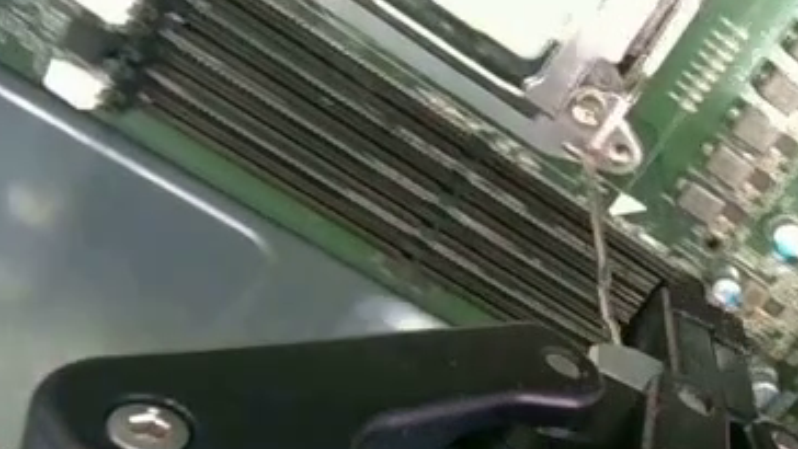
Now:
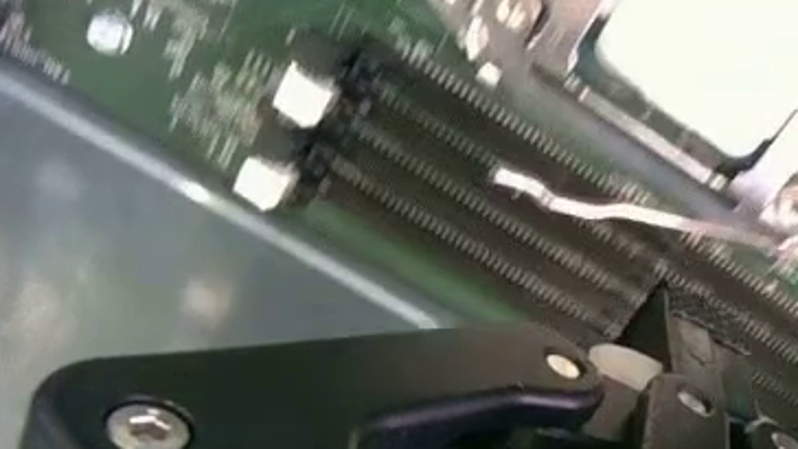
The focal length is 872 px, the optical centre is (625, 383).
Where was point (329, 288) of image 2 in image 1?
[154, 196]
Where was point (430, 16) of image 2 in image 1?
out of view
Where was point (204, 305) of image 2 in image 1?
[30, 210]
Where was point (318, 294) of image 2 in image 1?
[144, 202]
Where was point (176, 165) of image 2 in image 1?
[3, 76]
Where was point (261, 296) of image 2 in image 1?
[93, 206]
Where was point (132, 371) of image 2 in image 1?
on the gripper
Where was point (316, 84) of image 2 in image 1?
out of view
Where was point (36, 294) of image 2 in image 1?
out of view
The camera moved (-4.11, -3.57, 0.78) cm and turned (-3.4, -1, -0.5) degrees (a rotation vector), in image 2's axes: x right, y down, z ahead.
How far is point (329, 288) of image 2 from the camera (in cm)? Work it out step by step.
Match in image 1: (154, 196)
Lens distortion: small
With the camera's turn undone = (154, 196) rotated by (3.4, 1, 0.5) degrees = (169, 139)
Shift in x = 169 - 329 = -160 px
Pixels from centre = 169 - 625 = -456 px
Depth = (focal length · move right - pixels from centre · move ahead) / shift = (872 · (-4.11) - (-456) · 0.78) / (-160) = (-3583.92 - (-355.68)) / (-160) = -3228.24 / (-160) = 20.2 cm
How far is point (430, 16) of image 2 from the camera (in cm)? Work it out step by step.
Match in image 1: out of view, so can't triangulate
Depth ≈ 17.2 cm
